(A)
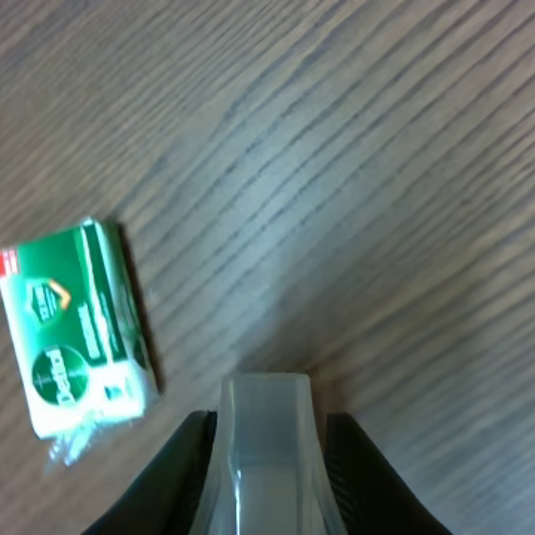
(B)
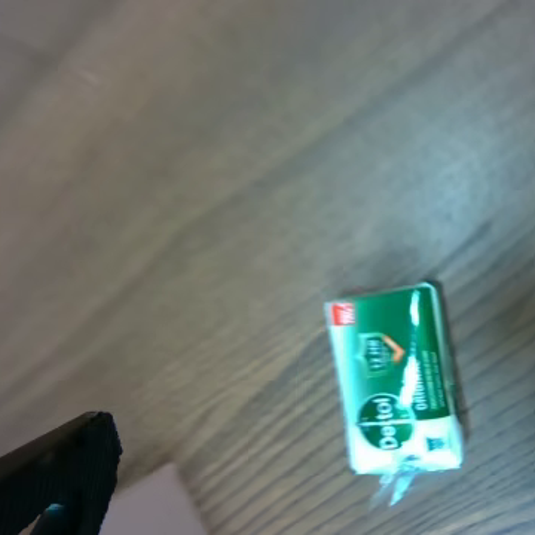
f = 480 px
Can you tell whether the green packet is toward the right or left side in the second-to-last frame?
Left.
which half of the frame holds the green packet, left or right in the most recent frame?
Right.
